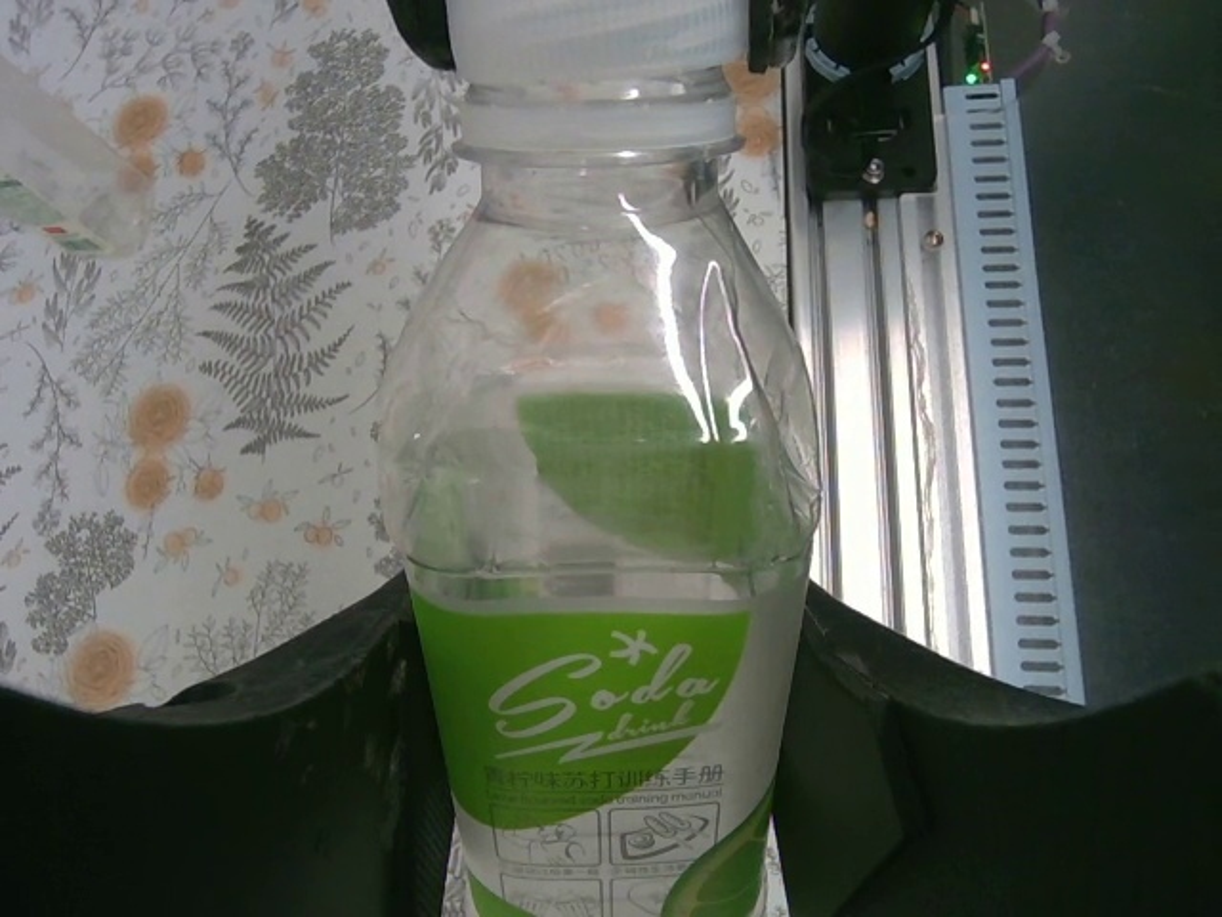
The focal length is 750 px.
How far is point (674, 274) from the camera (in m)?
0.08
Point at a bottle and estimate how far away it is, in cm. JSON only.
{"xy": [596, 430], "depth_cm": 8.0}
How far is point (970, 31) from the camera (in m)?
0.45
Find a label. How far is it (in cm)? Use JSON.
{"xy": [613, 736], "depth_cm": 9.3}
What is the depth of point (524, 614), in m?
0.09
